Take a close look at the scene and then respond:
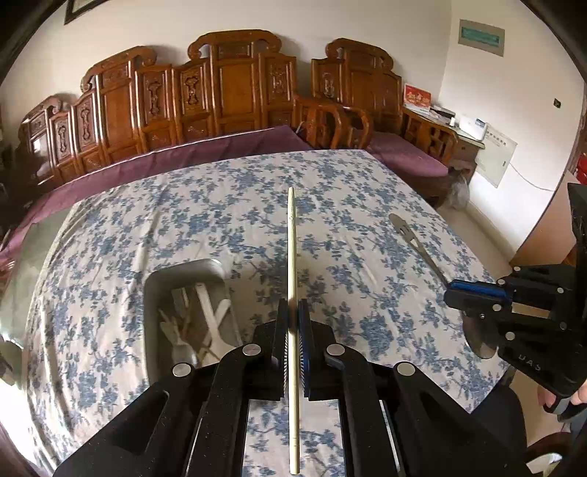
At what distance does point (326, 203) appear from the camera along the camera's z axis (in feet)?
1.645

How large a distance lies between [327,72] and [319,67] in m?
0.063

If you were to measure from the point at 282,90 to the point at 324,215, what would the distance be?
1.030 meters

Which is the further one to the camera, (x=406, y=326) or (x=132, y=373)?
(x=406, y=326)

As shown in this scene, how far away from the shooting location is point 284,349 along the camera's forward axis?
0.267 ft

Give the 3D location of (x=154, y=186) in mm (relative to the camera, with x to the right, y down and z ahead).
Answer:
(-390, -179, 532)

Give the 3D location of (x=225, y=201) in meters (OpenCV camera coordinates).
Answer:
(-0.153, -0.109, 0.486)

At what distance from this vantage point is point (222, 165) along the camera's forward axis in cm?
60.7

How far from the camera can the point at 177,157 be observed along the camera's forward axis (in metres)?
0.901

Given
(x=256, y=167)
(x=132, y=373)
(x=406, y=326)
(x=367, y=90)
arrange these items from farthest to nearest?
(x=367, y=90), (x=256, y=167), (x=406, y=326), (x=132, y=373)

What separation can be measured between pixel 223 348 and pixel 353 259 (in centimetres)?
26.0

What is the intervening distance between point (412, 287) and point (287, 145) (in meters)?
0.880

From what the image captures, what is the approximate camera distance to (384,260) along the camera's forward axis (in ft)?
1.290

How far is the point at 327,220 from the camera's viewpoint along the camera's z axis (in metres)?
0.459

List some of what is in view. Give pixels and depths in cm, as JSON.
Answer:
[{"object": "blue floral cloth", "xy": [219, 205], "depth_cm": 47.6}, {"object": "pale chopstick", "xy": [292, 257], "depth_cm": 14.3}, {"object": "spoon", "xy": [414, 238], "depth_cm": 44.1}]

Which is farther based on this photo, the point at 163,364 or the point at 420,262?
the point at 420,262

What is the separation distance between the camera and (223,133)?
1.106 metres

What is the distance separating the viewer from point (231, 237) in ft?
1.345
